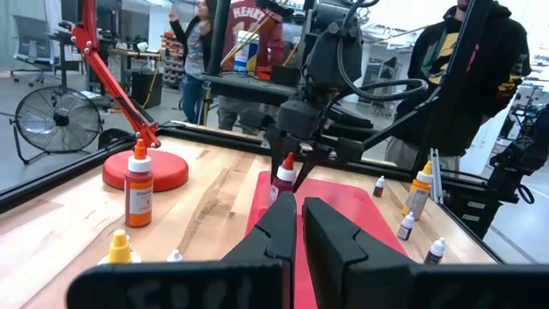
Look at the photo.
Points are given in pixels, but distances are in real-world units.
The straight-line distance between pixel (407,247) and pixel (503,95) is 1031 millimetres.
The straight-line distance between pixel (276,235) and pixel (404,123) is 750 millimetres.
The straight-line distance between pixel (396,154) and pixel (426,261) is 819 millimetres.
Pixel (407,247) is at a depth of 454 millimetres.
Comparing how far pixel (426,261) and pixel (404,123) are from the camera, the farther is pixel (404,123).
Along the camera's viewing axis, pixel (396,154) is 1172 millimetres out.
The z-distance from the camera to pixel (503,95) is 1102 millimetres.
